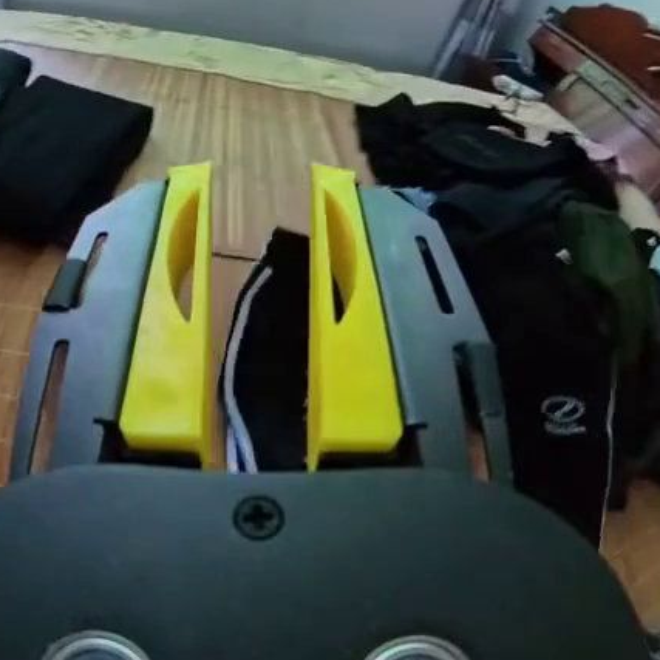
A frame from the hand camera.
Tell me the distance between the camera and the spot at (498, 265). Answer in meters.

Roughly 0.90 metres.

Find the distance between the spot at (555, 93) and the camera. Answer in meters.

Roughly 1.66 metres.

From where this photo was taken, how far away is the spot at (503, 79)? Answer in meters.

Roughly 1.69 metres.

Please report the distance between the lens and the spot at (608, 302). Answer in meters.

Roughly 0.71 metres.

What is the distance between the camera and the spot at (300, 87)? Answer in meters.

Roughly 1.18 metres.

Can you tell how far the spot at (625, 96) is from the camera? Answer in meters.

Roughly 1.40 metres.

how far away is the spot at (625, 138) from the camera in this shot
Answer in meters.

Roughly 1.41 metres.

